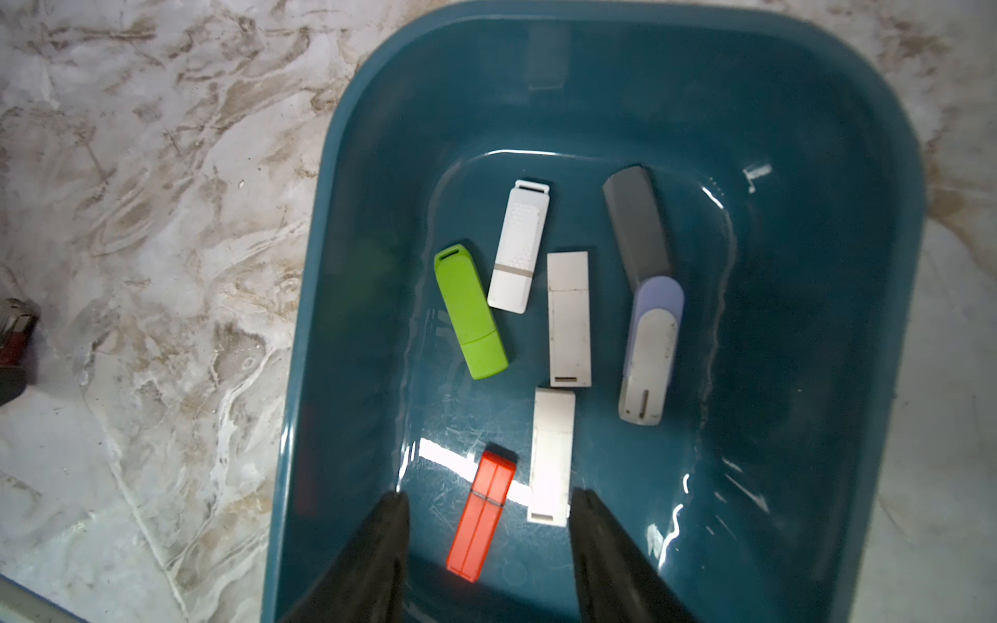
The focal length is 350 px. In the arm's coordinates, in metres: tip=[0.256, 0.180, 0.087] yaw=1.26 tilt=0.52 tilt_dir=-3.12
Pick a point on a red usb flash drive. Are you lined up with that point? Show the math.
Red usb flash drive: at (496, 470)
Where the gripper would land: (521, 429)
Gap right in the image ≈ -0.012 m
Gap up in the image ≈ -0.016 m
Image right, in the arm's axes = (cos(yaw), sin(yaw)) = (cos(1.26), sin(1.26)) = (0.306, 0.952)
Image up, in the arm's axes = (-sin(yaw), cos(yaw)) = (-0.952, 0.306)
Move = gap right × image right + gap up × image up = -0.012 × (0.306, 0.952) + (-0.016) × (-0.952, 0.306) = (0.012, -0.016) m
New position = tip + move = (0.256, 0.180) + (0.012, -0.016) = (0.268, 0.164) m
Distance to move = √(0.012² + (-0.016)²) = 0.02000 m
Lined up (within 0.02 m)? 0.02000 ≥ 0.02, so no
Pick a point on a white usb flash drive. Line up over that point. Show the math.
White usb flash drive: at (527, 204)
Where the gripper would land: (521, 429)
Gap right in the image ≈ 0.004 m
Gap up in the image ≈ 0.096 m
Image right, in the arm's axes = (cos(yaw), sin(yaw)) = (cos(1.26), sin(1.26)) = (0.306, 0.952)
Image up, in the arm's axes = (-sin(yaw), cos(yaw)) = (-0.952, 0.306)
Move = gap right × image right + gap up × image up = 0.004 × (0.306, 0.952) + 0.096 × (-0.952, 0.306) = (-0.090, 0.033) m
New position = tip + move = (0.256, 0.180) + (-0.090, 0.033) = (0.166, 0.213) m
Distance to move = √((-0.090)² + 0.033²) = 0.096 m
Lined up before the move (within 0.02 m)? 0.096 ≥ 0.02, so no
